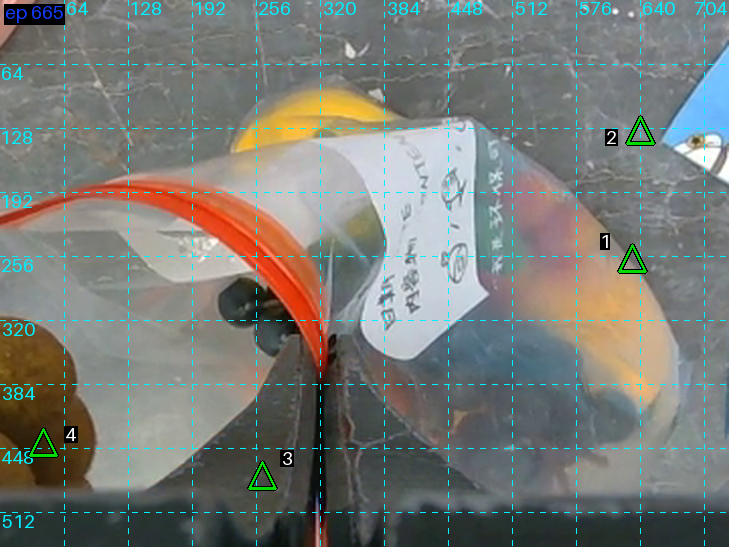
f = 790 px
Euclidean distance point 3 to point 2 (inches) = 12.9
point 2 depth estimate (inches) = 14.5
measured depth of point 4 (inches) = 4.8
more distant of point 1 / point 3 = point 1
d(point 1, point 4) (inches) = 11.9
